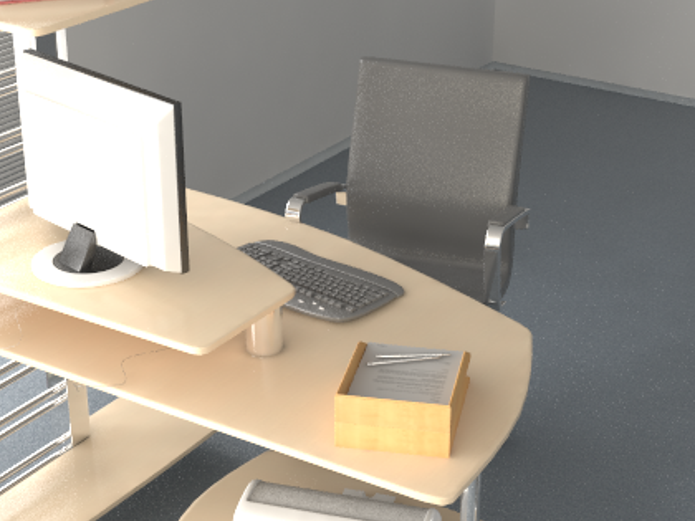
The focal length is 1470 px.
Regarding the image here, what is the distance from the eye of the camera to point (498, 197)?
4.04m

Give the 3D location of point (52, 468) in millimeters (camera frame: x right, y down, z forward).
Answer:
(-772, 547, 3886)

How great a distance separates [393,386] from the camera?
2933mm

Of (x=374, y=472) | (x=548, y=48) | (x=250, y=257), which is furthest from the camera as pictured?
(x=548, y=48)

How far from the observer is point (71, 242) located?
3.23 meters

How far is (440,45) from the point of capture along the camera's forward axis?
7.07m

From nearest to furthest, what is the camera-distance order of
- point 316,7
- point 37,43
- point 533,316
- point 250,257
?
point 250,257 → point 37,43 → point 533,316 → point 316,7

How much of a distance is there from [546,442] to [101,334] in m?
1.52

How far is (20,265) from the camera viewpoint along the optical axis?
325cm

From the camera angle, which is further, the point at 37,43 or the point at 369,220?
the point at 369,220

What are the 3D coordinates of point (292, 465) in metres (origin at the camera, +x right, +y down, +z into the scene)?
(-0.14, 0.51, 3.63)

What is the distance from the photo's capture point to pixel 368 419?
282 cm

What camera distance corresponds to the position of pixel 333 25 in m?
6.21

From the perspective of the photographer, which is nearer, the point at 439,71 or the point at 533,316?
the point at 439,71

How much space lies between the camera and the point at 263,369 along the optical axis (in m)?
3.15

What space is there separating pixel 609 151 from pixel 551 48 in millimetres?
1090

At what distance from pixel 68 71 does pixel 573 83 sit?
14.9 ft

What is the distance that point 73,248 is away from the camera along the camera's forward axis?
3.22 meters

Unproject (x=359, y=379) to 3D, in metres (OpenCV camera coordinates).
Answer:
(0.03, 0.24, 2.96)

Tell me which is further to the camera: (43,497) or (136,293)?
(43,497)

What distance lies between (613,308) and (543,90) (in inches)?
95.4

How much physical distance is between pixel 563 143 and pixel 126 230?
376 centimetres

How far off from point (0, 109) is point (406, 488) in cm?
255
